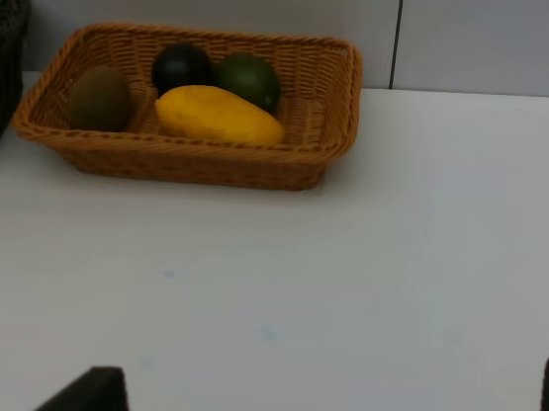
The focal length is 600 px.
**Question:** To move the kiwi onto the spot of the yellow mango by the shortest path, which way does it go in the image, right or left?
Options: right | left
**Answer:** right

**Question:** To push the yellow mango away from the kiwi, which side of the yellow mango does my hand go on, left or right, from the camera's view?
Options: right | left
**Answer:** left

**Question:** If the orange-tan wicker basket located at x=320, y=69 rested centered on top of the yellow mango, would it hide the yellow mango from a camera looking straight down?
Options: no | yes
**Answer:** yes

**Question:** If a claw at its widest opening fit the yellow mango with no room to spare, could it pick up the orange-tan wicker basket located at x=320, y=69?
Options: no | yes
**Answer:** no

